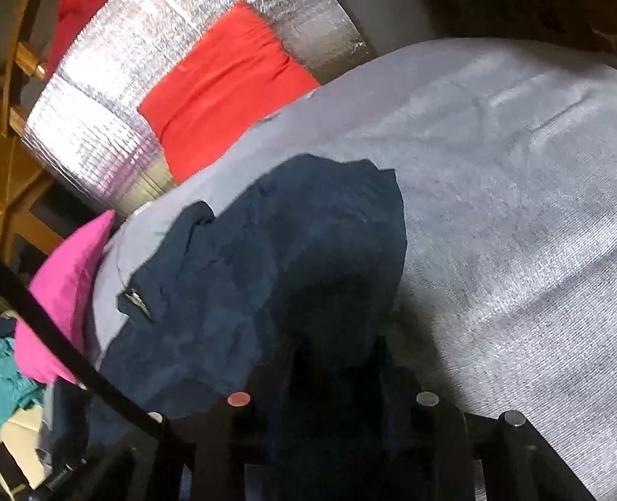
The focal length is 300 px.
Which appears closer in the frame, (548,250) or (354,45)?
(548,250)

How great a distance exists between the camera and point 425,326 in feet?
0.457

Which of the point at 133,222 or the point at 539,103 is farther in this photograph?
the point at 133,222

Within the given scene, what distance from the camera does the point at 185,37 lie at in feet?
1.887

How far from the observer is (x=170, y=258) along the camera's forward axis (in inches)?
11.78

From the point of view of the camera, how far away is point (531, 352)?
0.101 meters

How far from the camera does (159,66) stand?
61.3cm

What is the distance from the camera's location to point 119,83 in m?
0.607

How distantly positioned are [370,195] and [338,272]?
0.056 metres

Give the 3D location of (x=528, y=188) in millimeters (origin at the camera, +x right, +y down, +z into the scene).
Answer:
(133, -41, 141)

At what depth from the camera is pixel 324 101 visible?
414 millimetres

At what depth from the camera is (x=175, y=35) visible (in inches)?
22.17

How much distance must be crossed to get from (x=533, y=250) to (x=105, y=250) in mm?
713

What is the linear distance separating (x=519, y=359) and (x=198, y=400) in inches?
8.08

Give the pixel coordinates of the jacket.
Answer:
(275,264)

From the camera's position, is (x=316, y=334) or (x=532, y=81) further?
(x=532, y=81)

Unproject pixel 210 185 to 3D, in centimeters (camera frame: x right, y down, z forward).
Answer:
(-16.8, -11.2, 47.9)

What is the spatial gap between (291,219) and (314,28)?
0.685 meters
